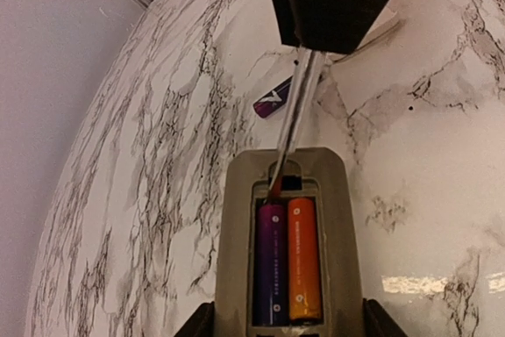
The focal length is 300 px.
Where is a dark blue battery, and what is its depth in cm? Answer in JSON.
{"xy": [272, 230], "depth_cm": 9.7}
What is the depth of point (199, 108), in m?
0.226
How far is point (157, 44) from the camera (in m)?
0.387
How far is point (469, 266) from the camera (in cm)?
8.5
